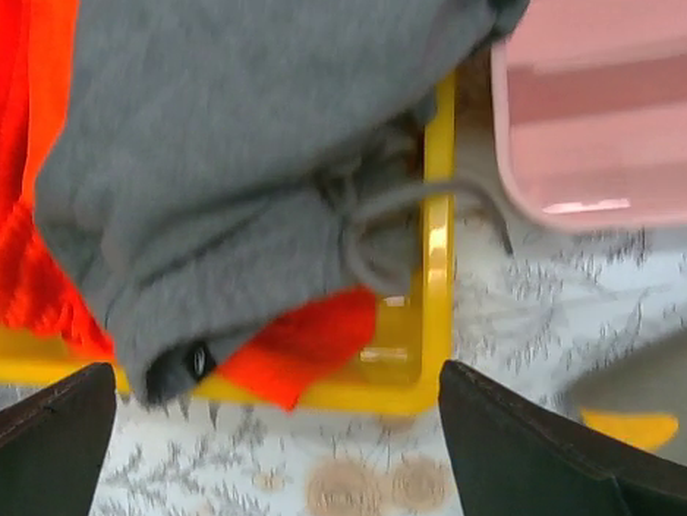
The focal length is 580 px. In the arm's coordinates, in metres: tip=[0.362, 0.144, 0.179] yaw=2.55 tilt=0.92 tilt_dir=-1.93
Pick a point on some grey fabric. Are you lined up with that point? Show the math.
Grey fabric: pixel (238, 66)
Where the gripper would land if lowered vertically: (356, 347)
Gap right in the image ≈ -0.023 m
Gap up in the image ≈ 0.097 m
Image right, in the arm's axes = (cos(yaw), sin(yaw)) = (cos(2.55), sin(2.55)) = (-0.830, 0.558)
Image up, in the arm's axes = (-sin(yaw), cos(yaw)) = (-0.558, -0.830)
Move = gap right × image right + gap up × image up = -0.023 × (-0.830, 0.558) + 0.097 × (-0.558, -0.830) = (-0.035, -0.093) m
New position = tip + move = (0.362, 0.144) + (-0.035, -0.093) = (0.327, 0.051) m
Distance to move = √((-0.035)² + (-0.093)²) = 0.099 m
Lined up (within 0.02 m)? 0.099 ≥ 0.02, so no
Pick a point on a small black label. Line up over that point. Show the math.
Small black label: pixel (198, 361)
Where the gripper would land if lowered vertically: (356, 347)
Gap right in the image ≈ -0.059 m
Gap up in the image ≈ -0.004 m
Image right, in the arm's axes = (cos(yaw), sin(yaw)) = (cos(2.55), sin(2.55)) = (-0.830, 0.558)
Image up, in the arm's axes = (-sin(yaw), cos(yaw)) = (-0.558, -0.830)
Move = gap right × image right + gap up × image up = -0.059 × (-0.830, 0.558) + (-0.004) × (-0.558, -0.830) = (0.051, -0.030) m
New position = tip + move = (0.362, 0.144) + (0.051, -0.030) = (0.413, 0.114) m
Distance to move = √(0.051² + (-0.030)²) = 0.059 m
Already lined up (within 0.02 m)? 0.059 ≥ 0.02, so no
